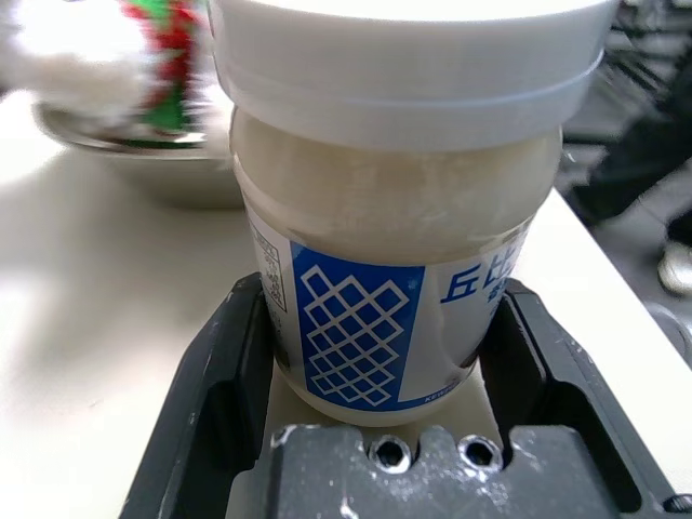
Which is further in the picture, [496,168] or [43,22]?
[43,22]

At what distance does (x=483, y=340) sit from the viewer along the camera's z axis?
3.56 inches

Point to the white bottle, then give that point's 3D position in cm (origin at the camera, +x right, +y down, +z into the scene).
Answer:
(400, 250), at (0.8, -0.2, 6.2)

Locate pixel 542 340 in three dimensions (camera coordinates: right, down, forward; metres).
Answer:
(0.035, 0.014, 0.076)

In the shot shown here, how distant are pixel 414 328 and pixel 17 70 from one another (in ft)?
0.403

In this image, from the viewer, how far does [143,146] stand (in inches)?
5.21

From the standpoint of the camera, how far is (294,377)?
0.310 ft

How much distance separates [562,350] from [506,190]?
3.3cm

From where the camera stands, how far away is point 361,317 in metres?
0.072

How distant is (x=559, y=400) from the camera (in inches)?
2.81

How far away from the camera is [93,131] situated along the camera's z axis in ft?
0.427

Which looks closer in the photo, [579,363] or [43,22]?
[579,363]

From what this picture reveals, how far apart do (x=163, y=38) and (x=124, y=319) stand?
80 millimetres

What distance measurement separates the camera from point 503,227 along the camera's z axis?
64 millimetres

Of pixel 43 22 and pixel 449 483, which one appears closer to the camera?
pixel 449 483

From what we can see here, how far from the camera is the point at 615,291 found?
0.150 metres

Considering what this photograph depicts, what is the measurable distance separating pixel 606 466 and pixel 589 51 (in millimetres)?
59

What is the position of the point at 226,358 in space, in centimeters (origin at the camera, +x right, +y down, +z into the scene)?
(-2.1, 1.7, 7.4)
